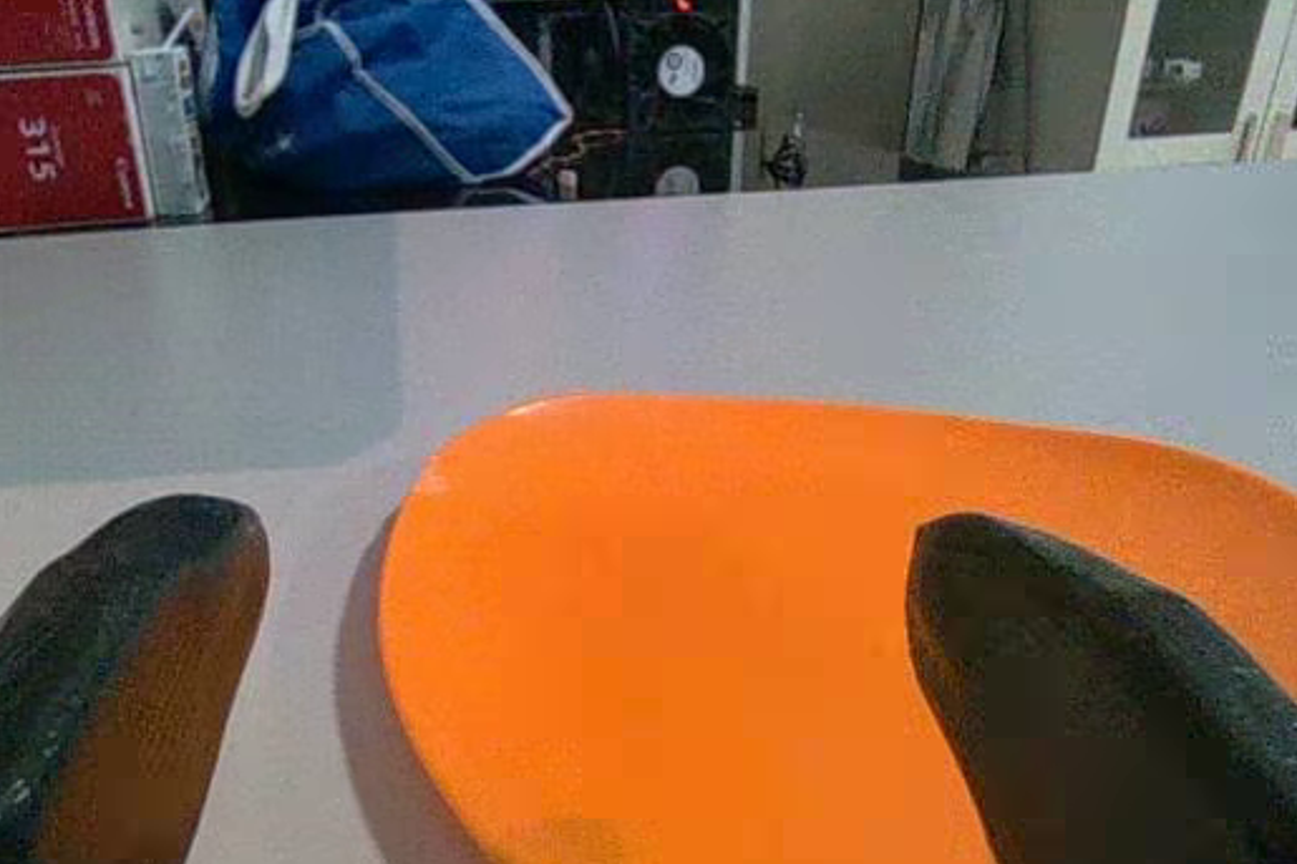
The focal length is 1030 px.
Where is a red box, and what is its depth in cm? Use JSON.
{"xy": [11, 152], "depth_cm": 71.0}
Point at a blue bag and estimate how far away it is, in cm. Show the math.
Position in the image: (363, 71)
Edge pixels: (217, 10), (540, 66)
Apparent size = sqrt((540 - 217)**2 + (66 - 10)**2) = 328 px
True size ~ 25.0 cm
Depth = focal length * true size / apparent size = 1030 * 25.0 / 328 = 78.5 cm
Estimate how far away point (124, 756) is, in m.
0.069
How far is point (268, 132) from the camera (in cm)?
77.3
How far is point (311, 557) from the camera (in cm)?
27.4
